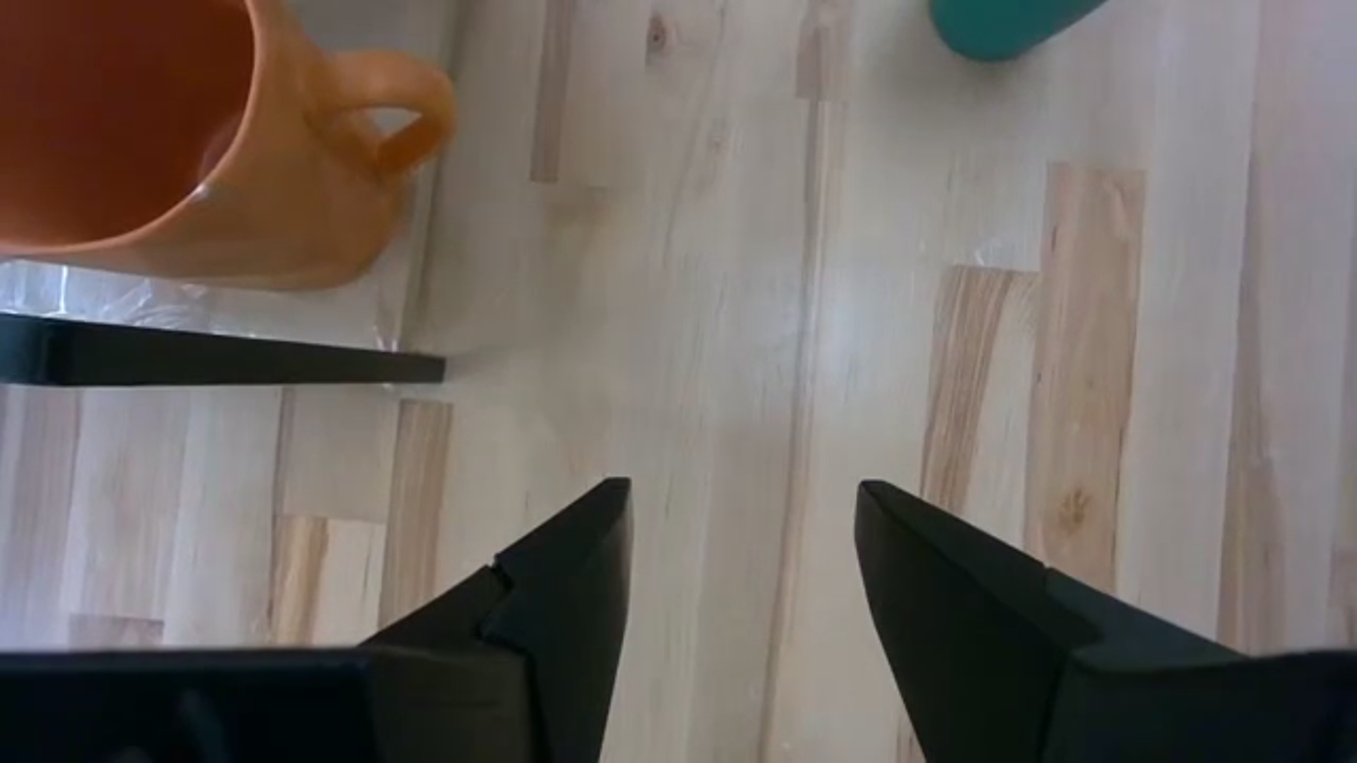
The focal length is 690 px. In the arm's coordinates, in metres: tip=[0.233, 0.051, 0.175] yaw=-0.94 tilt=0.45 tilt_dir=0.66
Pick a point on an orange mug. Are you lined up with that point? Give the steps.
Orange mug: pixel (172, 128)
Going straight down, the gripper lands at: (715, 476)
Gap right in the image ≈ -0.176 m
Gap up in the image ≈ 0.112 m
Image right, in the arm's axes = (cos(yaw), sin(yaw)) = (cos(-0.94), sin(-0.94)) = (0.590, -0.808)
Image up, in the arm's axes = (-sin(yaw), cos(yaw)) = (0.808, 0.590)
Move = gap right × image right + gap up × image up = -0.176 × (0.590, -0.808) + 0.112 × (0.808, 0.590) = (-0.013, 0.208) m
Goal = tip + move = (0.233, 0.051) + (-0.013, 0.208) = (0.220, 0.259) m
Distance to move = √((-0.013)² + 0.208²) = 0.208 m
Lined up (within 0.02 m)? 0.208 ≥ 0.02, so no
